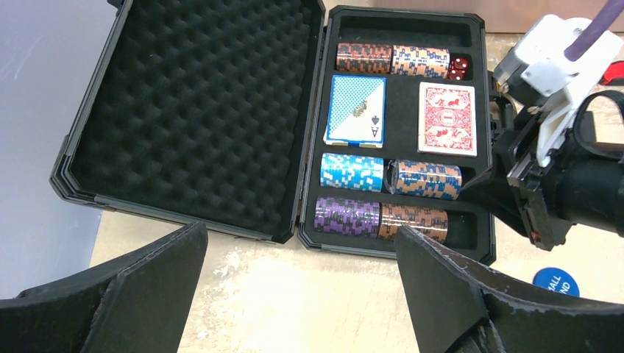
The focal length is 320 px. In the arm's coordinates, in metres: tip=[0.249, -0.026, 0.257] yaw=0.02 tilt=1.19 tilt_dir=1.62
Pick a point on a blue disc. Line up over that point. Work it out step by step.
Blue disc: at (551, 279)
Going straight down, the gripper lands at: (320, 270)
Gap right in the image ≈ 0.268 m
Gap up in the image ≈ -0.009 m
Image right, in the arm's axes = (cos(yaw), sin(yaw)) = (cos(0.02), sin(0.02)) = (1.000, 0.020)
Image up, in the arm's axes = (-sin(yaw), cos(yaw)) = (-0.020, 1.000)
Move = gap right × image right + gap up × image up = 0.268 × (1.000, 0.020) + (-0.009) × (-0.020, 1.000) = (0.268, -0.004) m
Target = tip + move = (0.249, -0.026) + (0.268, -0.004) = (0.517, -0.030) m
Length of the move = √(0.268² + (-0.004)²) = 0.268 m
Already lined up (within 0.02 m)? 0.268 ≥ 0.02, so no
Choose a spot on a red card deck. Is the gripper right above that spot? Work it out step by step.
Red card deck: at (447, 120)
Going straight down, the gripper lands at: (320, 270)
Gap right in the image ≈ 0.150 m
Gap up in the image ≈ 0.163 m
Image right, in the arm's axes = (cos(yaw), sin(yaw)) = (cos(0.02), sin(0.02)) = (1.000, 0.020)
Image up, in the arm's axes = (-sin(yaw), cos(yaw)) = (-0.020, 1.000)
Move = gap right × image right + gap up × image up = 0.150 × (1.000, 0.020) + 0.163 × (-0.020, 1.000) = (0.147, 0.166) m
Target = tip + move = (0.249, -0.026) + (0.147, 0.166) = (0.396, 0.140) m
Length of the move = √(0.147² + 0.166²) = 0.222 m
Lined up (within 0.02 m)? 0.222 ≥ 0.02, so no
